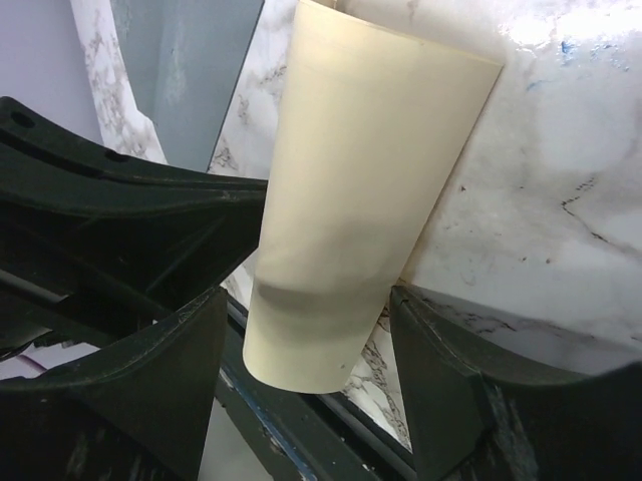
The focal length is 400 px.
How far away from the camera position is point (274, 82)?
0.616 ft

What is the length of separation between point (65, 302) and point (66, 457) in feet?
0.354

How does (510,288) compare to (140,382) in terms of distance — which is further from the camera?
(510,288)

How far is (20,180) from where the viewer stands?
12.6 centimetres

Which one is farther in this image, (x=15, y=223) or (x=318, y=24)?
(x=15, y=223)

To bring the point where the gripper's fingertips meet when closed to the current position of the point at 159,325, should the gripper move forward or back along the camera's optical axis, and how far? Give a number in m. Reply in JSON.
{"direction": "back", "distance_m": 0.045}

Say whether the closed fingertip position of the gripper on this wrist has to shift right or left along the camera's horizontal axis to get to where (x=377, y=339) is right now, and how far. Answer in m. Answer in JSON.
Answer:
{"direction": "right", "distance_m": 0.029}

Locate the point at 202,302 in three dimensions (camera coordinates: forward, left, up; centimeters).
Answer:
(12.4, 3.8, -1.9)

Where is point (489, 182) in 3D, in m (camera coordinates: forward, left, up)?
(0.111, -0.047, 0.017)

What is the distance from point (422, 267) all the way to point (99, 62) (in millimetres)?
579

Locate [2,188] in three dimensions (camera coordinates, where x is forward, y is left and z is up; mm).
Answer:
(120, 99, 17)

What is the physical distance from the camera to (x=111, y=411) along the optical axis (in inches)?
2.67

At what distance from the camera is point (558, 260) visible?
100mm

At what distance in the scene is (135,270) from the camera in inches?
6.49

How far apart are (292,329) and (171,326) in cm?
5.9

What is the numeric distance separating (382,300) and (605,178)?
0.276 ft

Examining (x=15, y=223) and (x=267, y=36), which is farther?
(x=267, y=36)

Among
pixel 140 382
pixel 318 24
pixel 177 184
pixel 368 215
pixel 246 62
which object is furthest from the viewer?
pixel 246 62

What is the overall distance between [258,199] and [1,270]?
92 millimetres

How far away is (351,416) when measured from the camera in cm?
21.2

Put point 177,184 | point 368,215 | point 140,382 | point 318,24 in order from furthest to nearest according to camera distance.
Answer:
point 177,184 > point 368,215 > point 318,24 > point 140,382

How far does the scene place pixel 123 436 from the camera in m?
0.072

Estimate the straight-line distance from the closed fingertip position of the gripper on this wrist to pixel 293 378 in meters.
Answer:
0.041

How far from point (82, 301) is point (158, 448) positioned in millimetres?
95

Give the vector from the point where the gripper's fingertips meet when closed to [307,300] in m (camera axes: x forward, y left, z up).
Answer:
(-0.005, 0.000, -0.001)

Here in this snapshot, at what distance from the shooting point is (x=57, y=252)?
5.48 inches

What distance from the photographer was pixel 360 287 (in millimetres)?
140
